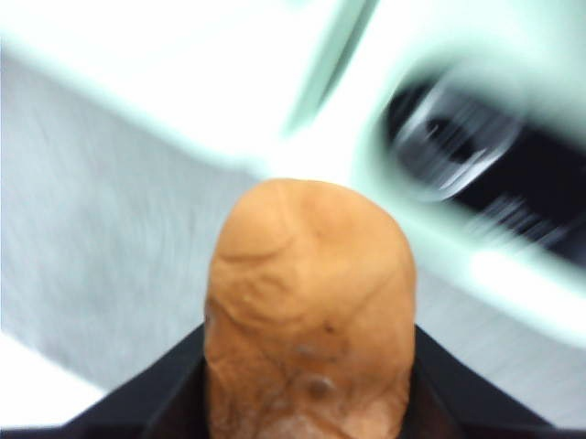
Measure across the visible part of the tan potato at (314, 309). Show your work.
True size ~ 4.4 cm
Endpoints: (206, 309), (414, 309)
Size in pixels = 414 - 206 = 208 px
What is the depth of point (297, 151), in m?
0.17
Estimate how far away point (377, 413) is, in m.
0.08
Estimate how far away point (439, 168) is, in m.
0.16
